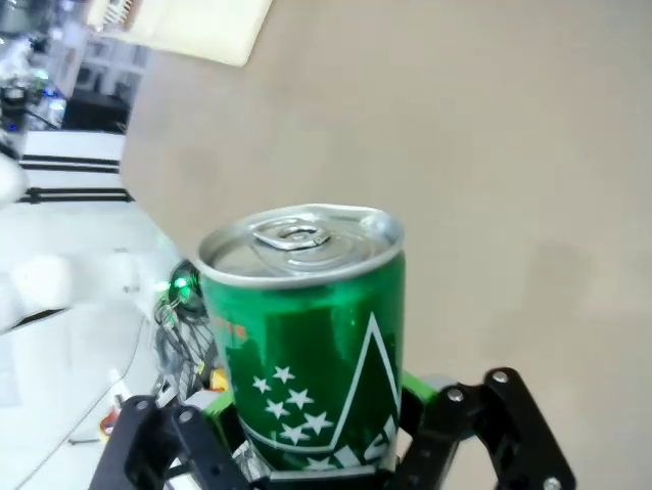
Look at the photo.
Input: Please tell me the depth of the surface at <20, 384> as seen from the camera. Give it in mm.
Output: approx. 1344 mm
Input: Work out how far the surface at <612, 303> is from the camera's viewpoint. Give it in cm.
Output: approx. 24.6 cm
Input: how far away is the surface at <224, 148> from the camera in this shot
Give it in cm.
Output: approx. 54.8 cm
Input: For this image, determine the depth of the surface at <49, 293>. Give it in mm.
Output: approx. 579 mm
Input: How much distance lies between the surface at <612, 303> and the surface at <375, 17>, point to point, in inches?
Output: approx. 15.5 in
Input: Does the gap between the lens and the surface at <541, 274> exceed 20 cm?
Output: yes
